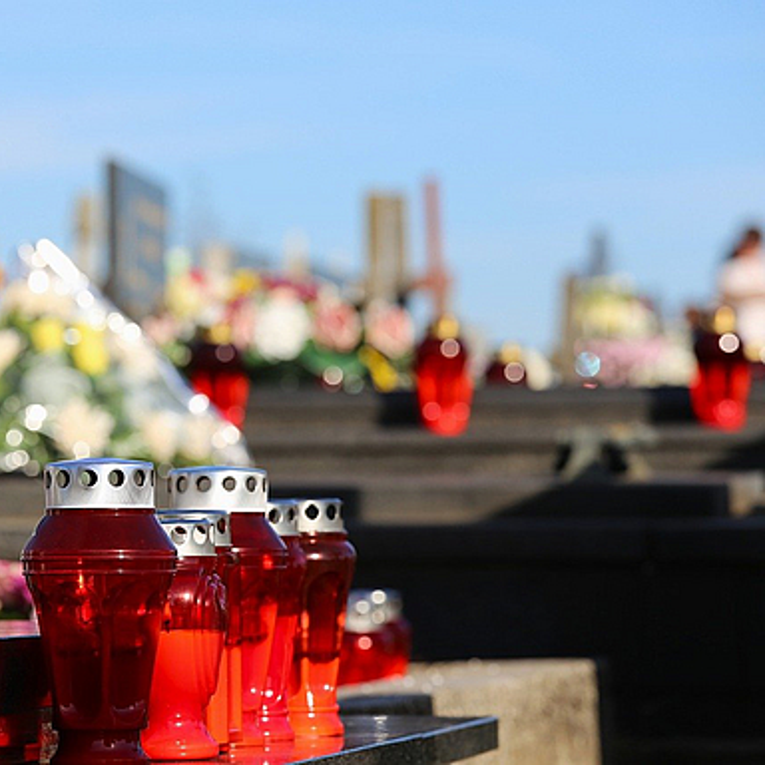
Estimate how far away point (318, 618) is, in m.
4.207
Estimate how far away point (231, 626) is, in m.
3.795
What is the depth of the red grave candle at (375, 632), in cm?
640.2
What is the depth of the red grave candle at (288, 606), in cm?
401.2
